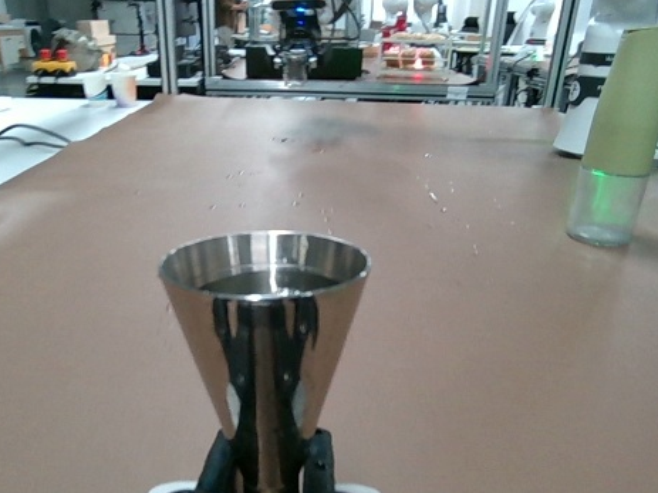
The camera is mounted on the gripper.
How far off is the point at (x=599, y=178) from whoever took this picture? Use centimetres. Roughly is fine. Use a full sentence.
The point at (x=599, y=178) sits 64cm from the camera.

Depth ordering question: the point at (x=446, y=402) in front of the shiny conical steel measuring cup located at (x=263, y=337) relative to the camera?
No.

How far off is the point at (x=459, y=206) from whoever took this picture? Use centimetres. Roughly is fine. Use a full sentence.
The point at (x=459, y=206) is at a depth of 77cm.

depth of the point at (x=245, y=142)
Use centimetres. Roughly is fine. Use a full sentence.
The camera is separated from the point at (x=245, y=142) by 111cm.

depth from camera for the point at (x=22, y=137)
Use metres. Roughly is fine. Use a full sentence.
The camera sees the point at (x=22, y=137) at a depth of 1.09m.

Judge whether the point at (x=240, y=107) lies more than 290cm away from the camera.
No.

